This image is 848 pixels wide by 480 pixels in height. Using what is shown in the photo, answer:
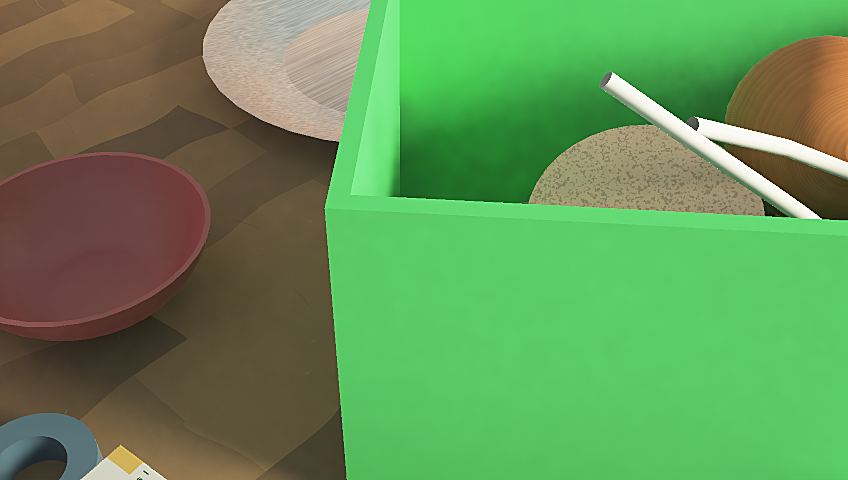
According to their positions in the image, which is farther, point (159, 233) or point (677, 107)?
point (159, 233)

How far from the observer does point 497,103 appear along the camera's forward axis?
1.541 ft

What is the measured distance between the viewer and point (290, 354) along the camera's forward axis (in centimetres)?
44.7

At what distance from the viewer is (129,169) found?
50.0 centimetres

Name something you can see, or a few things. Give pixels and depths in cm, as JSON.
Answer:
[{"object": "bowl", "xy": [96, 243], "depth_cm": 49.9}]

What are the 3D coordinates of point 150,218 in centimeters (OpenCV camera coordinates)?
(-15.7, -1.2, 50.1)

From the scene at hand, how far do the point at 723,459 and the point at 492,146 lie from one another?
0.215 metres

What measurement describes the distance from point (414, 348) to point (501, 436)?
62 millimetres

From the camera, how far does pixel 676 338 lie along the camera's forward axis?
30.2 cm

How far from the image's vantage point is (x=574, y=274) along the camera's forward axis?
284 mm

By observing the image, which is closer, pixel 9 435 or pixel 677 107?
pixel 9 435

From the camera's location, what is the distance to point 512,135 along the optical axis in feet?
1.586

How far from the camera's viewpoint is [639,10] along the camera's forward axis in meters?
0.428

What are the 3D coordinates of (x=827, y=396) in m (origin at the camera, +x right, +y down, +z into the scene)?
(0.147, 0.057, 0.318)

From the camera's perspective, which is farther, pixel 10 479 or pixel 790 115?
pixel 10 479

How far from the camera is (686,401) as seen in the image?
32.5 cm

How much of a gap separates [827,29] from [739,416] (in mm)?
212

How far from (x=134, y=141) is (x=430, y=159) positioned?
0.212 meters
